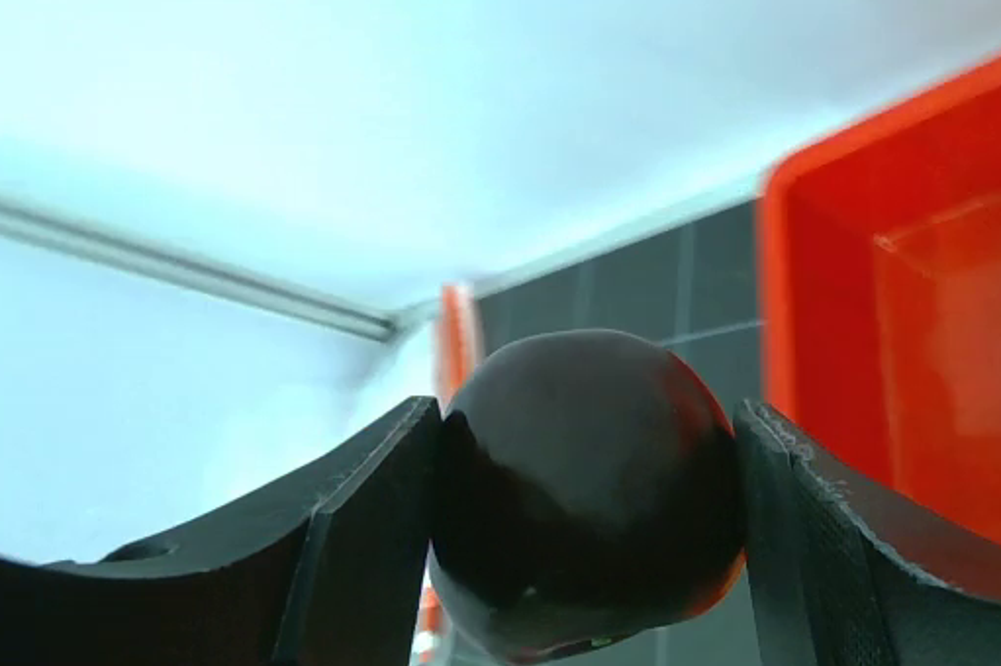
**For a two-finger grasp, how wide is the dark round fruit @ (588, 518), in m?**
0.052 metres

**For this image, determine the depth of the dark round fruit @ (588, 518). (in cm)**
12.0 centimetres

